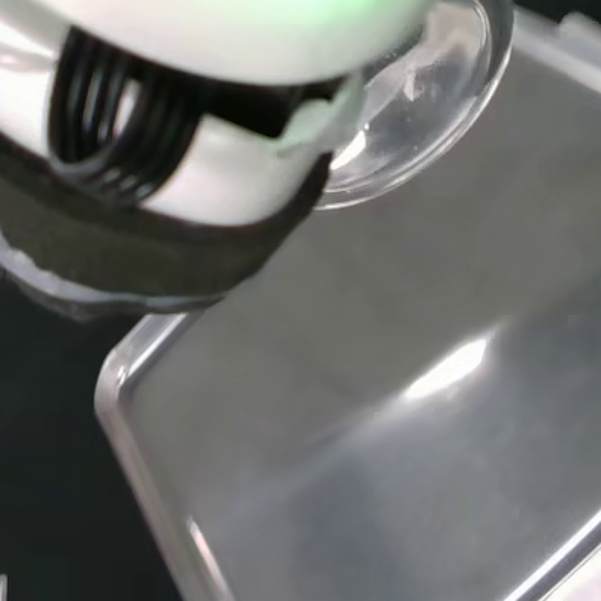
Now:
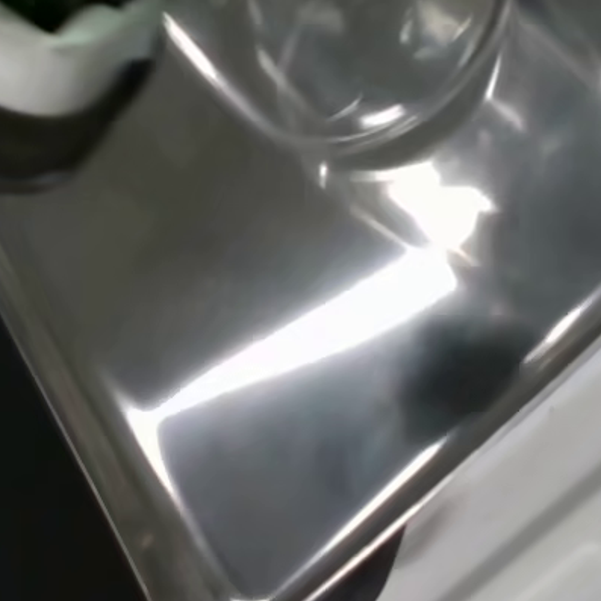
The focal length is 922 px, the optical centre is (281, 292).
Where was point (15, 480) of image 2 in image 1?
out of view
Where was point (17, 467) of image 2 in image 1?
out of view
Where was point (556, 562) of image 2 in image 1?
out of view
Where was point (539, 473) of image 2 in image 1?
out of view
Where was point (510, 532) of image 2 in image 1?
out of view
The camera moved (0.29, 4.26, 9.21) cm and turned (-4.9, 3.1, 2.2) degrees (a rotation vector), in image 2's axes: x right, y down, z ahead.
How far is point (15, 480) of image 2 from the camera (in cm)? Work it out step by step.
Same point in image 1: out of view, so can't triangulate
Depth by eye ~ 26.9 cm
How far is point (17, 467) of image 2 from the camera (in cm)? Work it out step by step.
Same point in image 1: out of view, so can't triangulate
Depth by eye ~ 27.1 cm
